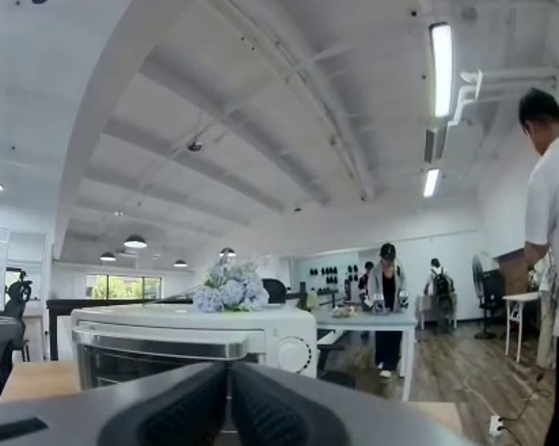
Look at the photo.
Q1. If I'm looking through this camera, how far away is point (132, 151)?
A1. Point (132, 151) sits about 3246mm away.

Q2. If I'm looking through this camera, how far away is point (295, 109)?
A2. Point (295, 109) sits about 3085mm away.

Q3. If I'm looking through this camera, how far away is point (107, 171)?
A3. Point (107, 171) sits about 3509mm away.

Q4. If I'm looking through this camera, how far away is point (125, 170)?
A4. Point (125, 170) sits about 3692mm away.

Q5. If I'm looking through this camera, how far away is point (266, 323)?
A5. Point (266, 323) sits about 251mm away.

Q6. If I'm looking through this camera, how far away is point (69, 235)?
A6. Point (69, 235) sits about 4185mm away.

